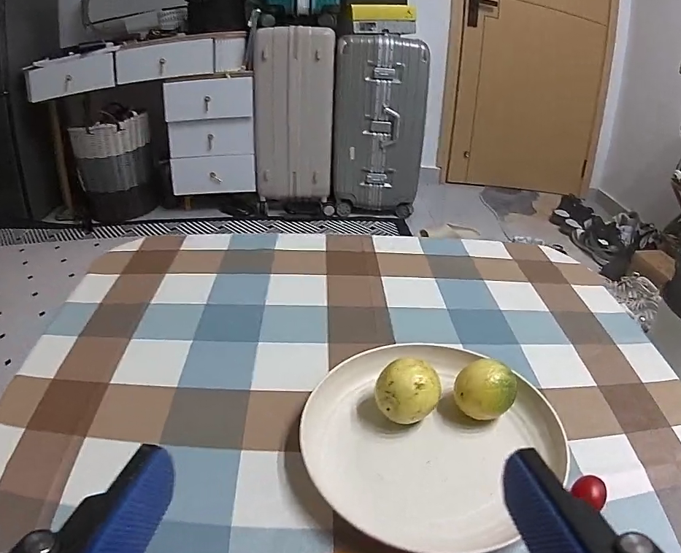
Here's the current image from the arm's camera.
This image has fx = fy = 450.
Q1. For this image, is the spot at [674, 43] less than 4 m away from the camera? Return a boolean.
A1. true

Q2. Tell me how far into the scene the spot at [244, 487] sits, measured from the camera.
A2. The camera's distance to the spot at [244, 487] comes out to 0.28 m.

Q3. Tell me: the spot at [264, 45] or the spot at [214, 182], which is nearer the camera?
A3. Looking at the spot at [264, 45] and the spot at [214, 182], what sits nearer the lens is the spot at [264, 45].

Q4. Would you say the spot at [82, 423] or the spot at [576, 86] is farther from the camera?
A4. Between the spot at [82, 423] and the spot at [576, 86], the one lying at greater depth is the spot at [576, 86].

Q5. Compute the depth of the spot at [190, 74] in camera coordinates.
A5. The z-distance from the camera to the spot at [190, 74] is 1.54 m.

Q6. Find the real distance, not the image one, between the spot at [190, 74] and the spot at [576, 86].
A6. The distance of the spot at [190, 74] from the spot at [576, 86] is about 1.95 m.

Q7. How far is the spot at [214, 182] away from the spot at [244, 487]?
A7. distance from the spot at [214, 182] to the spot at [244, 487] is roughly 1.65 m

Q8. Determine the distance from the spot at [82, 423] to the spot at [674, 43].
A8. As the crow flies, the spot at [82, 423] to the spot at [674, 43] is 2.56 m.

